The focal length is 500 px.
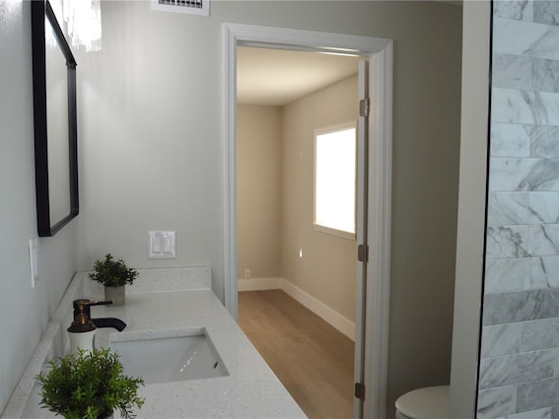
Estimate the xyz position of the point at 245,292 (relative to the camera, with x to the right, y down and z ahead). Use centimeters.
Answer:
(-45, 112, 675)

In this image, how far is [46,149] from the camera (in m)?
1.20

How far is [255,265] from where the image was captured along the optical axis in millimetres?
6896

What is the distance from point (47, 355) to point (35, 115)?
551 millimetres

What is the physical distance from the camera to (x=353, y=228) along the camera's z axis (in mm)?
4963

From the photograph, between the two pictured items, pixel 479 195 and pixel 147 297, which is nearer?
pixel 479 195

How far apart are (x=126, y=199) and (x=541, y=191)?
173 centimetres

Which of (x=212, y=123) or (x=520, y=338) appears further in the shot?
(x=212, y=123)

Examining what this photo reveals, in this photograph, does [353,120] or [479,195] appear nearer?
[479,195]

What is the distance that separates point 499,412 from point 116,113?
1.99 meters

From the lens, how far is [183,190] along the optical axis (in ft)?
7.72

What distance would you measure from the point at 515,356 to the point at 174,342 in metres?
1.28

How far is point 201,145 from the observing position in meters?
2.36

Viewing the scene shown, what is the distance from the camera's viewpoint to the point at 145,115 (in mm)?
2275

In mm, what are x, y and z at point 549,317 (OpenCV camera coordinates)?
(1056, 424, 1957)

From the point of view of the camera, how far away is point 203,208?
2.38 meters

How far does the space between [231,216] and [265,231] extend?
14.8 feet

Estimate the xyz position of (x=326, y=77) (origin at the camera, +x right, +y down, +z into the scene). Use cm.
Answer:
(48, -134, 508)

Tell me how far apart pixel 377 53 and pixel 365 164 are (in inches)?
22.9

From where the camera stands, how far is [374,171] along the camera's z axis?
267 centimetres

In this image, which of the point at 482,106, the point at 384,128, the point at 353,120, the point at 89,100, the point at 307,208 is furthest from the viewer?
the point at 307,208

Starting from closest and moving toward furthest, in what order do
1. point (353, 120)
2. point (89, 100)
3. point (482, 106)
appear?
point (482, 106)
point (89, 100)
point (353, 120)

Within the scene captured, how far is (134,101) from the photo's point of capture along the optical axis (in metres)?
2.25
